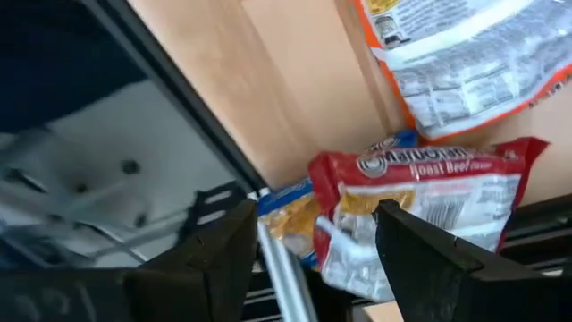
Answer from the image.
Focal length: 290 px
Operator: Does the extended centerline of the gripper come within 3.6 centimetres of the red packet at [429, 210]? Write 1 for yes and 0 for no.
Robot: 0
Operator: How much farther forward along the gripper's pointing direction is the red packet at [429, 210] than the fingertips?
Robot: Around 44 millimetres forward.
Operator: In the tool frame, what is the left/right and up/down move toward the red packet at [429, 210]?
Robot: Go 68 millimetres right and 24 millimetres down.
